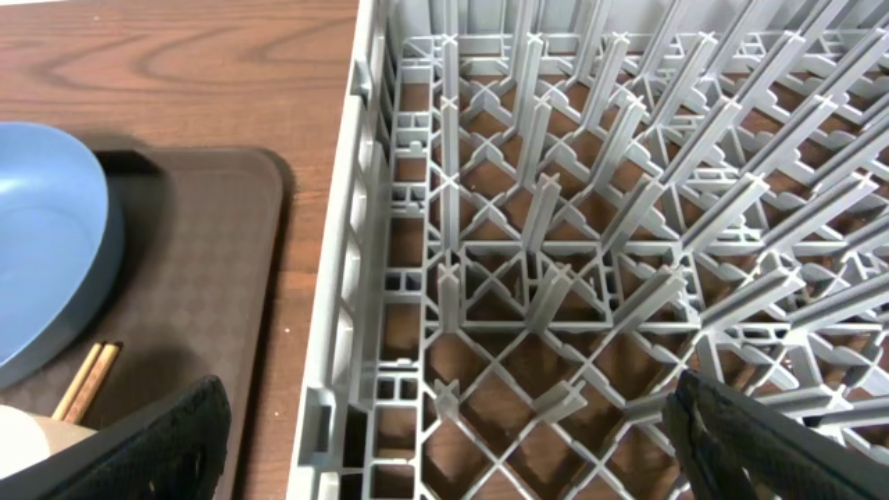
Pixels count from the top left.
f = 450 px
Measured against the claw, the dark-blue bowl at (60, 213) lies left.
The side offset from the fingertips to the tray at (199, 195) works out to 18.6 centimetres to the left.
